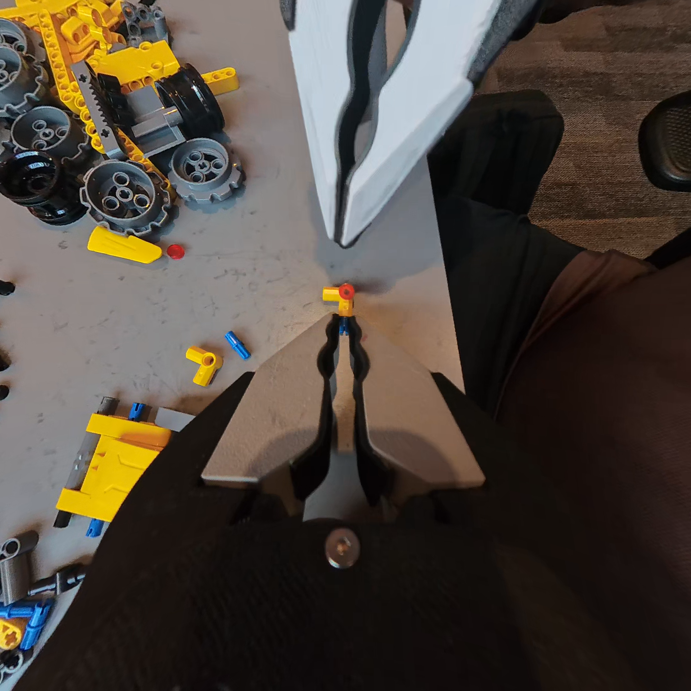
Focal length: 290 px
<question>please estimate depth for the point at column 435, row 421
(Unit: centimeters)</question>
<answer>The camera is 8 cm from the point at column 435, row 421.</answer>
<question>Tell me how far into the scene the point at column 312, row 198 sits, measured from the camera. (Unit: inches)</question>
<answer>That's 7 in.</answer>
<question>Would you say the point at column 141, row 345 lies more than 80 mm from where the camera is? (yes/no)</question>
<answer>Yes.</answer>
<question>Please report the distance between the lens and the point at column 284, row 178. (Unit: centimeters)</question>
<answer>About 17 cm from the camera.</answer>
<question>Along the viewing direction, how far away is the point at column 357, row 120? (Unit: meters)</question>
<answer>Close to 0.11 m.</answer>
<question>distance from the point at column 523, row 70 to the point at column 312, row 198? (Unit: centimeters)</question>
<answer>Just about 153 cm.</answer>
